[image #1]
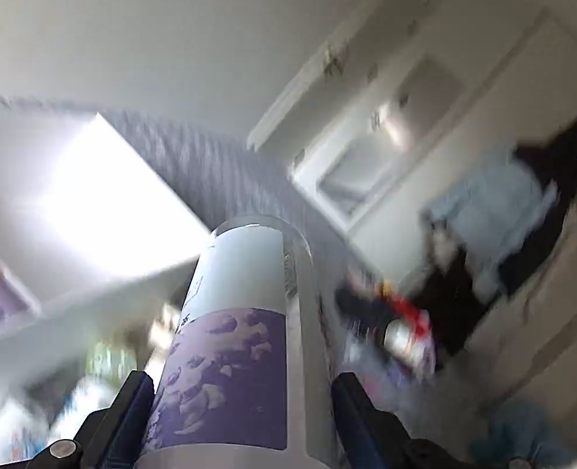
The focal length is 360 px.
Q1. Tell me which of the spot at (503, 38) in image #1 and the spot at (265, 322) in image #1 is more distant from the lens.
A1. the spot at (503, 38) in image #1

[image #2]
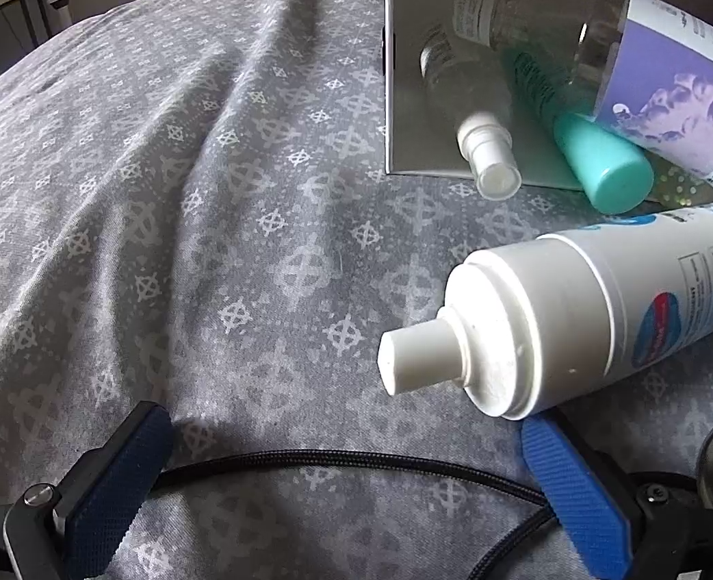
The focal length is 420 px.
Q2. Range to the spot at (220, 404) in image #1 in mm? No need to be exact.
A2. 78 mm

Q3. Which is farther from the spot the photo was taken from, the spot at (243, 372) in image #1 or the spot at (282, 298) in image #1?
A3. the spot at (282, 298) in image #1

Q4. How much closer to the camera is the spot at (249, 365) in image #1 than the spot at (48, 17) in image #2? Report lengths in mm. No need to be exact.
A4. 918 mm

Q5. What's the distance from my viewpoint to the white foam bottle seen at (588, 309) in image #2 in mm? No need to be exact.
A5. 100 mm

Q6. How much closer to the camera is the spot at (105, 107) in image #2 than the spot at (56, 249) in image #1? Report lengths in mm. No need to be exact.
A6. 74 mm

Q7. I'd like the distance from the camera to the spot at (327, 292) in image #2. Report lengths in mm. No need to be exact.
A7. 182 mm

